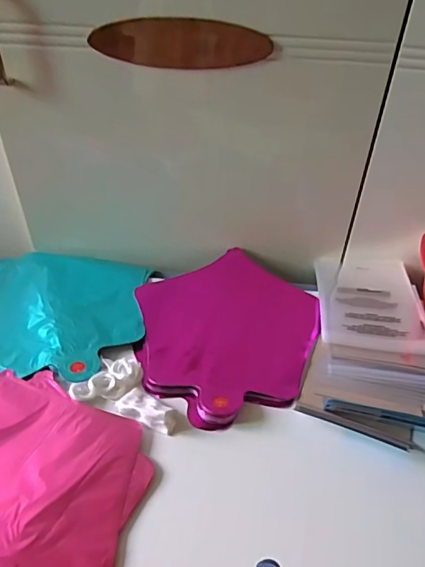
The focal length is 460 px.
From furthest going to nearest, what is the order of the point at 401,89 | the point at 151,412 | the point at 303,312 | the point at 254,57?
1. the point at 401,89
2. the point at 303,312
3. the point at 254,57
4. the point at 151,412

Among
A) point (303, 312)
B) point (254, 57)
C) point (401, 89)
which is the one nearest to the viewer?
point (254, 57)

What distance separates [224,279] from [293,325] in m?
0.115

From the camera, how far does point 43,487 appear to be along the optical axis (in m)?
0.406

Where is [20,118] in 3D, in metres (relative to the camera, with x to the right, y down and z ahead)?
(-0.242, -0.207, 0.594)

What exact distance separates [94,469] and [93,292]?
252 mm

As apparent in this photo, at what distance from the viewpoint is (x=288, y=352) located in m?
0.536

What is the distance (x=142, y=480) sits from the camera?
1.369ft

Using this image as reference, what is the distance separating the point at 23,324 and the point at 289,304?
32.6 cm

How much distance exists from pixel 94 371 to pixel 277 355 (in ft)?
0.673

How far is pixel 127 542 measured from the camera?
38.1 centimetres

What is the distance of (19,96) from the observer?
0.578 meters

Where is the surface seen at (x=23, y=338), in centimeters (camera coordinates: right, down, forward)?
(-21.8, 6.4, 53.9)

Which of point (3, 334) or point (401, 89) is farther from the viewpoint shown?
point (401, 89)

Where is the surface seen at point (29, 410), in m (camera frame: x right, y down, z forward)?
(-0.184, 0.127, 0.467)

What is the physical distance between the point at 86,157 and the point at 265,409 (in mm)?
403

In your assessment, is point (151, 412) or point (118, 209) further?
point (118, 209)

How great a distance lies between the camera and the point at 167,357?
52.5 centimetres

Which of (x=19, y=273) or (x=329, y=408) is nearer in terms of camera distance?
(x=329, y=408)

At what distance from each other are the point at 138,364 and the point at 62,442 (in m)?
0.113

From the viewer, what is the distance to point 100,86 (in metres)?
0.602

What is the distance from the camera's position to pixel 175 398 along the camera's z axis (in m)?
0.492

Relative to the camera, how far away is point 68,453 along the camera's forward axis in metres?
0.431
